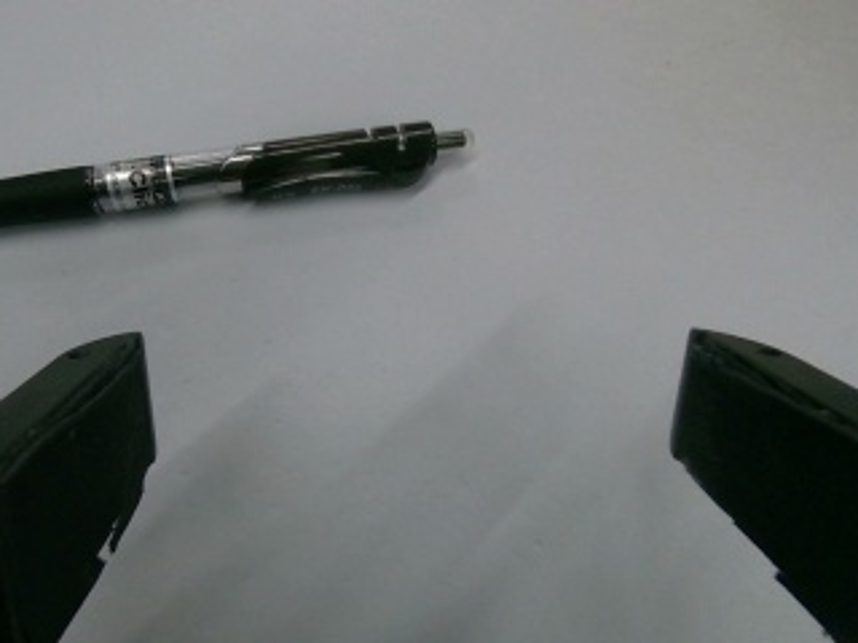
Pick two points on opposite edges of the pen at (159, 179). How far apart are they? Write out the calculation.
Real size ≈ 1.1 cm
Edges: (157, 156), (162, 204)
Size in the image = √((162 − 157)² + (204 − 156)²) = 48 px
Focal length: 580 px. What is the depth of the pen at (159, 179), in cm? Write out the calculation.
Distance from the camera = focal length × real size / size in the image = 580 × 1.1 / 48 = 13.3 cm
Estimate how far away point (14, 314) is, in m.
0.133
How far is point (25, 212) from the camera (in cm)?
13.8
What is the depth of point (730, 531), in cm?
11.9
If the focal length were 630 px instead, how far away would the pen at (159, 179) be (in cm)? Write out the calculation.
Distance from the camera = focal length × real size / size in the image = 630 × 1.1 / 48 = 14.4 cm
